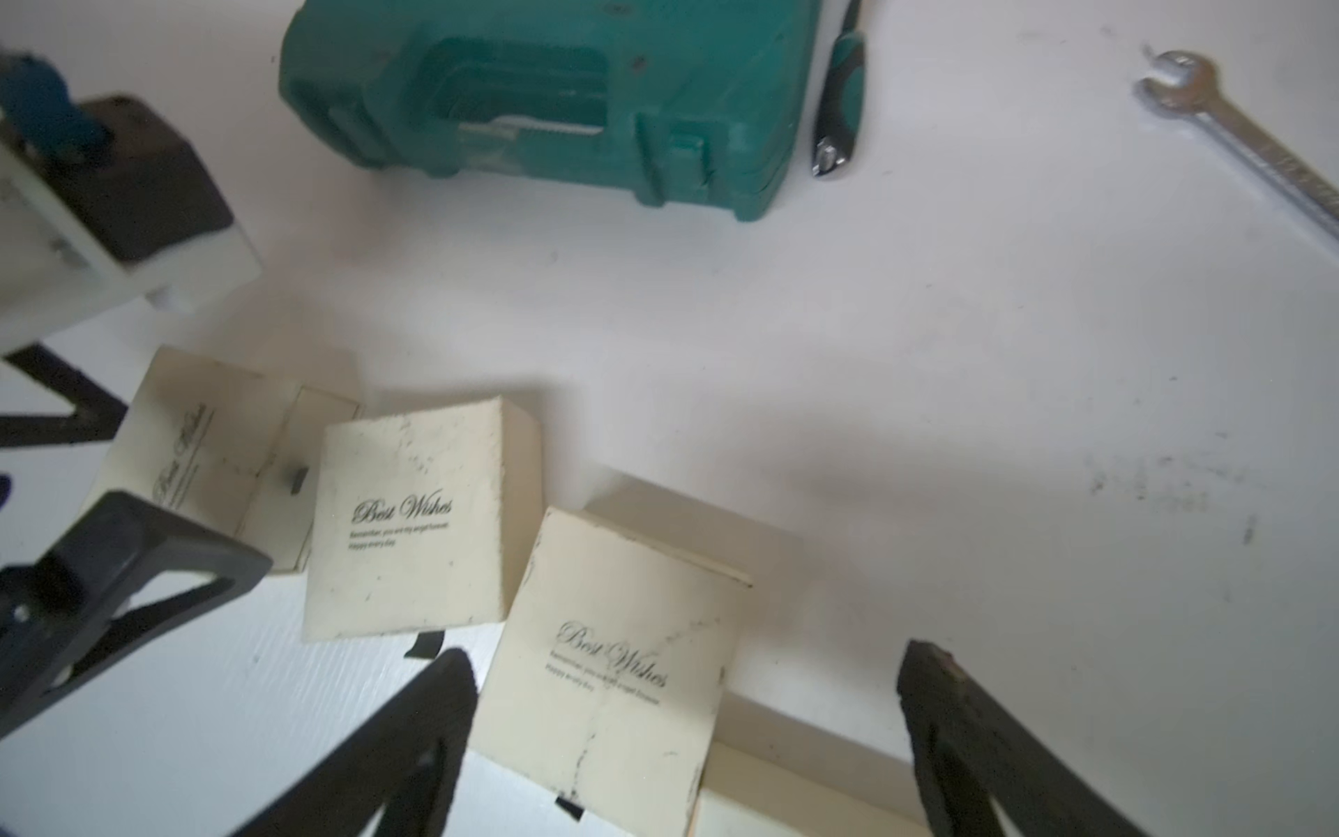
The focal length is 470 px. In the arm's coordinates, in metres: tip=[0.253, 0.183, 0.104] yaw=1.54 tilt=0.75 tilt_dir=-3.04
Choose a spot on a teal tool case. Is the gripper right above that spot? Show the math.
Teal tool case: pixel (648, 97)
Where the gripper would land: (695, 634)
Gap right in the image ≈ -0.016 m
Gap up in the image ≈ 0.185 m
Image right, in the arm's axes = (cos(yaw), sin(yaw)) = (cos(1.54), sin(1.54)) = (0.031, 1.000)
Image up, in the arm's axes = (-sin(yaw), cos(yaw)) = (-1.000, 0.031)
Move = gap right × image right + gap up × image up = -0.016 × (0.031, 1.000) + 0.185 × (-1.000, 0.031) = (-0.185, -0.010) m
New position = tip + move = (0.253, 0.183) + (-0.185, -0.010) = (0.068, 0.173) m
Distance to move = √((-0.185)² + (-0.010)²) = 0.185 m
Lined up (within 0.02 m)? 0.185 ≥ 0.02, so no
